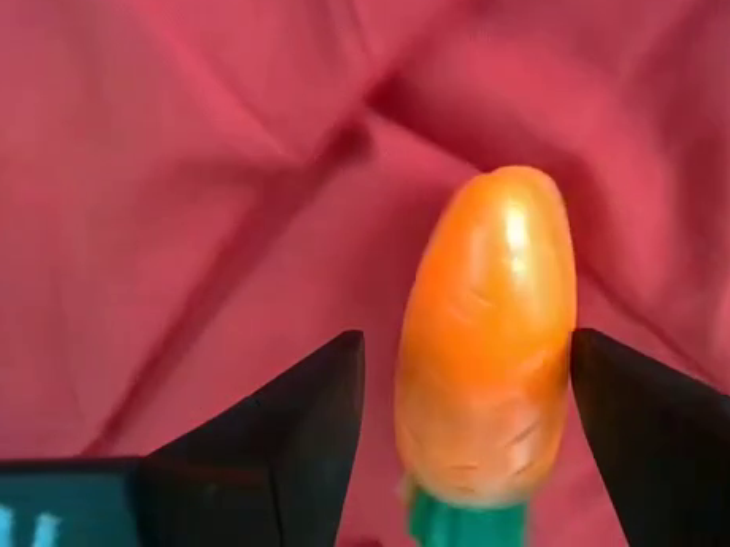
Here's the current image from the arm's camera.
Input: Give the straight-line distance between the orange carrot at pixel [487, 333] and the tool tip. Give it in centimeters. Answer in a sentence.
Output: Distance from the claw tips to the orange carrot at pixel [487, 333] is estimated at 1.3 centimeters.
